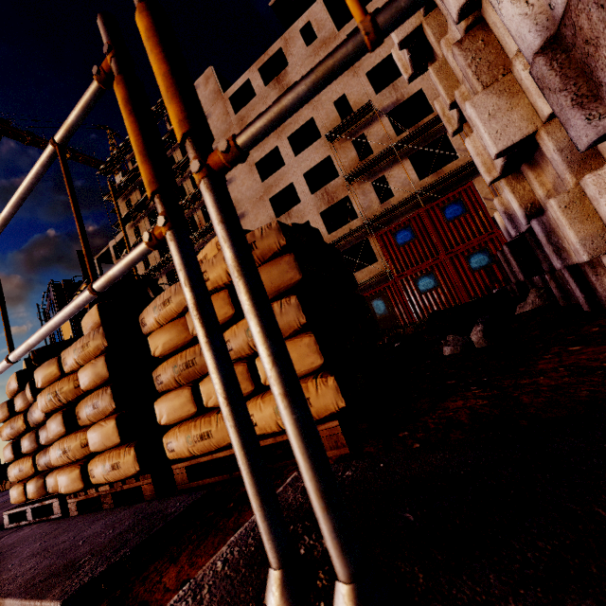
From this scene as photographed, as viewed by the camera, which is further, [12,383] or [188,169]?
[188,169]

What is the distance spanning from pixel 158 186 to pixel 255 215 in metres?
30.3

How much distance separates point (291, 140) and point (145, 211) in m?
20.5

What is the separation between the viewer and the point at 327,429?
52.9 inches

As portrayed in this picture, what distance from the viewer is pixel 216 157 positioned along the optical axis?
1.85 feet

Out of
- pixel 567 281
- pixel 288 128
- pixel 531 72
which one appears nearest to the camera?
pixel 531 72

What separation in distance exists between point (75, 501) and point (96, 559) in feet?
5.04

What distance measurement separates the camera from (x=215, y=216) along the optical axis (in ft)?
1.83

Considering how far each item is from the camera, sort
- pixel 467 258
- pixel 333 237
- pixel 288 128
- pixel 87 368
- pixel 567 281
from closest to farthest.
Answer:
1. pixel 87 368
2. pixel 567 281
3. pixel 467 258
4. pixel 333 237
5. pixel 288 128

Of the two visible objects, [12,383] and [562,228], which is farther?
[12,383]

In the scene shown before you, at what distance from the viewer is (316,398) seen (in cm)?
137

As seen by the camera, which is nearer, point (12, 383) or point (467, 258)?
point (12, 383)

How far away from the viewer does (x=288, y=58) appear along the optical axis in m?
27.5

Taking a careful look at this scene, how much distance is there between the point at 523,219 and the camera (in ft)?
7.18

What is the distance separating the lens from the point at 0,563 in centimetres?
154

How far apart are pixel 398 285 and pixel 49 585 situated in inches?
615

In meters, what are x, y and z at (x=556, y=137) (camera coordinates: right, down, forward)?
(1.36, -0.89, 1.62)

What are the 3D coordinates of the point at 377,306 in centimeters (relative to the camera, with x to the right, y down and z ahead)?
(394, 18, 1605)

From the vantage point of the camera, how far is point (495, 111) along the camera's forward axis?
176 centimetres

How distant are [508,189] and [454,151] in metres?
29.0

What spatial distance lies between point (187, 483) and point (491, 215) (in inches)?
941

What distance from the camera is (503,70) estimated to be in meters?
1.75

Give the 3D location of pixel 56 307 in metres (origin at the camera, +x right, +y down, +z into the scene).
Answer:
(-5.58, 0.10, 6.86)
